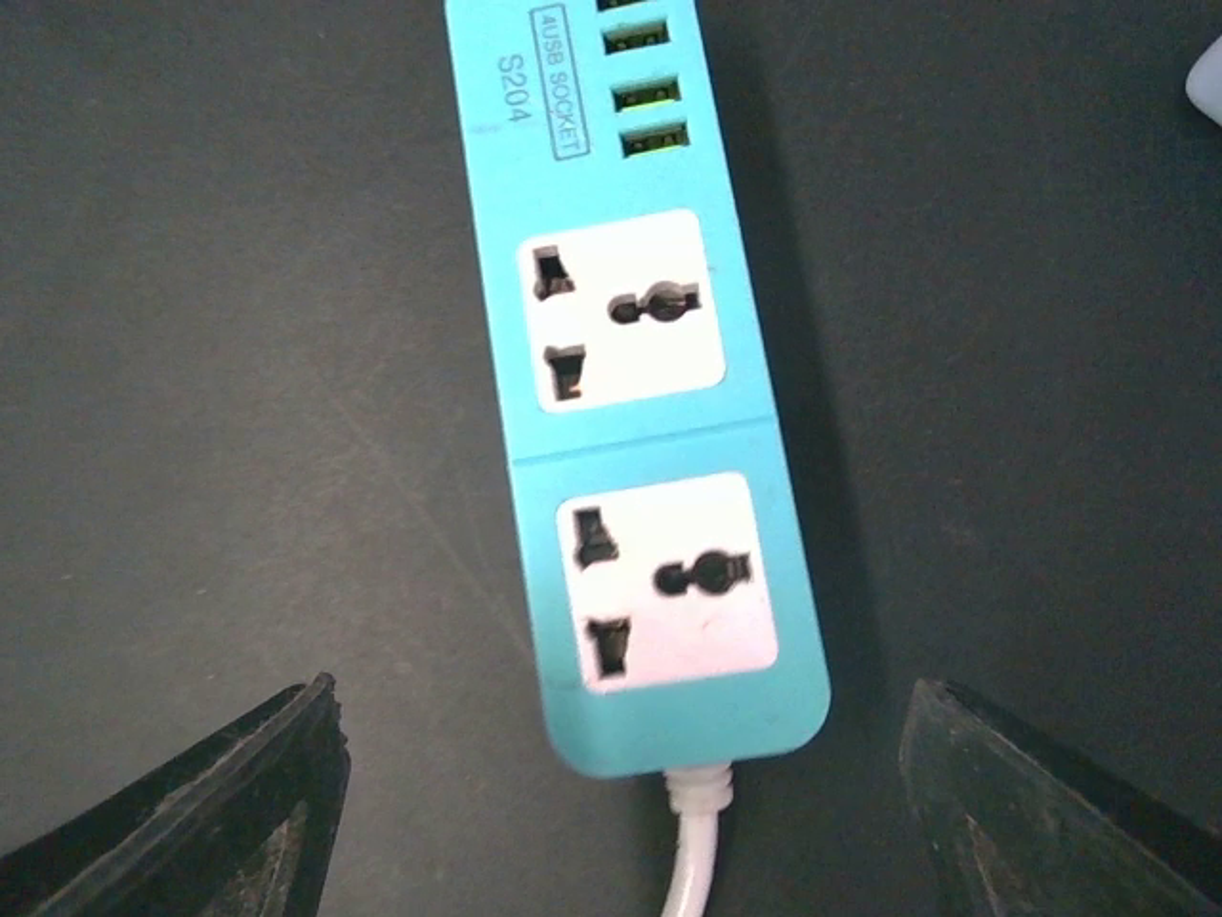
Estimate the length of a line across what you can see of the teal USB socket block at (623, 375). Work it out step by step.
Physical size: about 4.9 cm
Edge pixels: (498, 394), (764, 354)
Size in pixels = sqrt((764 - 498)^2 + (394 - 354)^2) = 269 px
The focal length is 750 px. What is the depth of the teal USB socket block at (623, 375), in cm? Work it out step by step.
Depth = focal length * physical size / size in pixels = 750 * 4.9 / 269 = 13.7 cm
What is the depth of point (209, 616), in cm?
16.8
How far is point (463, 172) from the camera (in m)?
0.176
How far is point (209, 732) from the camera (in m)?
0.164
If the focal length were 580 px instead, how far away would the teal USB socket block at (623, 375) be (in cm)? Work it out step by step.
Depth = focal length * physical size / size in pixels = 580 * 4.9 / 269 = 10.6 cm
